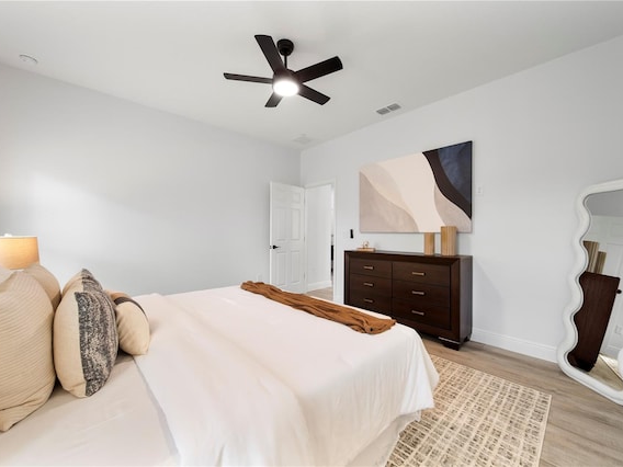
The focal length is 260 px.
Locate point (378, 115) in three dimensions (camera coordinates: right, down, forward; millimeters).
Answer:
(942, -1628, 3628)

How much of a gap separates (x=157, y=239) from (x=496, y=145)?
13.9 ft

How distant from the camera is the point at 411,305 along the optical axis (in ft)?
9.84

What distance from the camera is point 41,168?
2.84 m

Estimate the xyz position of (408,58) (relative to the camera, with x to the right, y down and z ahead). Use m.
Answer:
(0.90, -1.62, 2.42)

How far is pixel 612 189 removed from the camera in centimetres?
206

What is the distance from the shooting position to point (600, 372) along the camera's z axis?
79.9 inches

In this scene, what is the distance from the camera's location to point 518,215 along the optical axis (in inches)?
105

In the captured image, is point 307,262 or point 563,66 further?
point 307,262

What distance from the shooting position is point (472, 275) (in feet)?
9.69

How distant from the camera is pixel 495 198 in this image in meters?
2.81

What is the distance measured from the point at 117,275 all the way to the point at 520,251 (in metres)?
4.54

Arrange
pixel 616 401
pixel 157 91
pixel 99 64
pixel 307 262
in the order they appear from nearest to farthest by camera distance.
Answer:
pixel 616 401 → pixel 99 64 → pixel 157 91 → pixel 307 262

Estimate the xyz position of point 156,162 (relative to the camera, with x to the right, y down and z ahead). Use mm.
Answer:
(-2059, -943, 3571)

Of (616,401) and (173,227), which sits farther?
(173,227)

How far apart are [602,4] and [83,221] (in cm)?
505

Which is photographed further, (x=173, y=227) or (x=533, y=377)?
(x=173, y=227)

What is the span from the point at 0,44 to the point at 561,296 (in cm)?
549

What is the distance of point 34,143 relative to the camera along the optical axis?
281 centimetres

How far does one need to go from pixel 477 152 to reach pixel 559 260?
1347 millimetres

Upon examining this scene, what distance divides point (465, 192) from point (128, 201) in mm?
4069

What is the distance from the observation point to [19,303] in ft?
3.00

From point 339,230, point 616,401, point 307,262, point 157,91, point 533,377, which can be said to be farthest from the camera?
point 307,262
